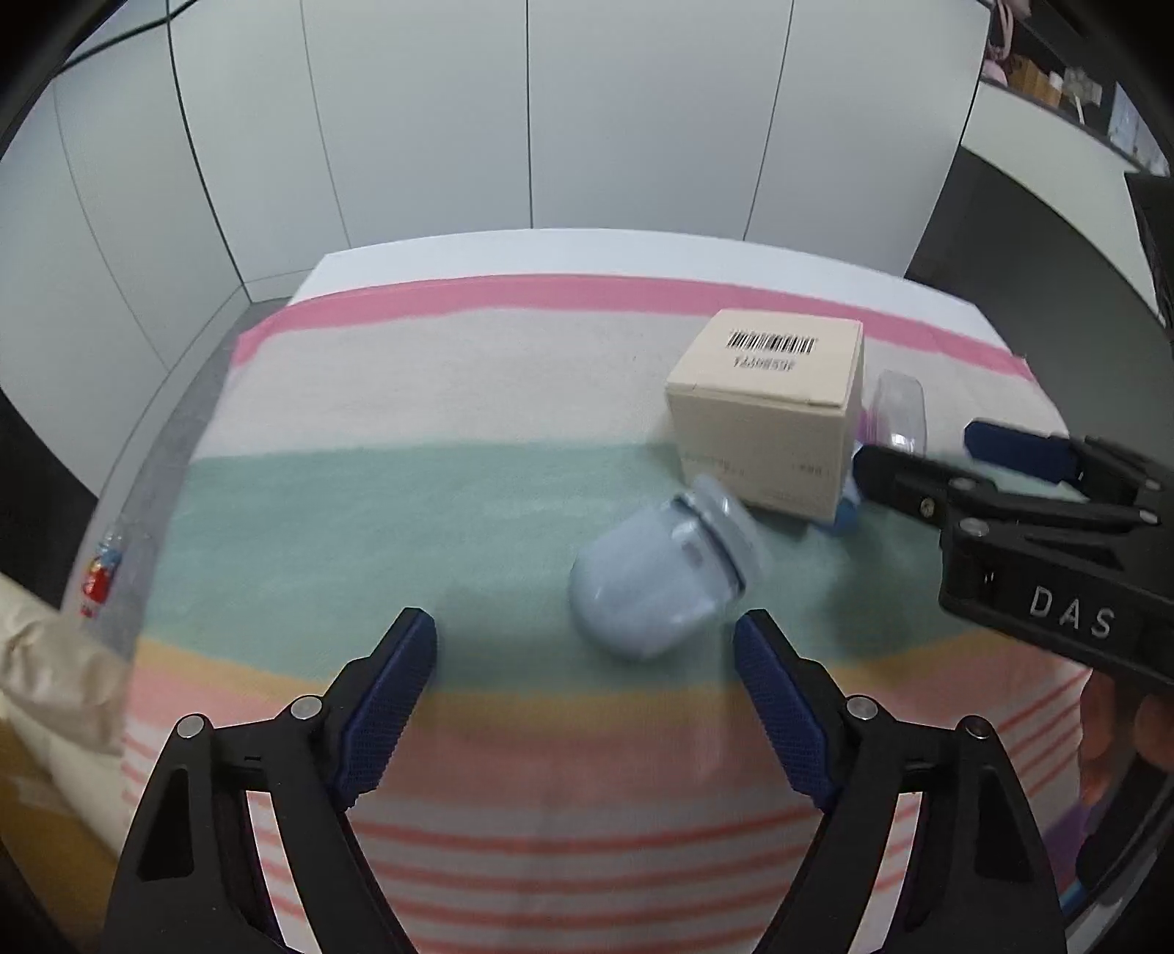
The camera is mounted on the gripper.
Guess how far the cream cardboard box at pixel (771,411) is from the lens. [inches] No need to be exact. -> The depth is 4 in.
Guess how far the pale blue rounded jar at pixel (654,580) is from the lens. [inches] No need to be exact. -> The depth is 5 in.
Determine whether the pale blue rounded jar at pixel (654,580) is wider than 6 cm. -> no
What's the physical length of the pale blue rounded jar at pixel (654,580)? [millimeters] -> I'd put the pale blue rounded jar at pixel (654,580) at 58 mm.
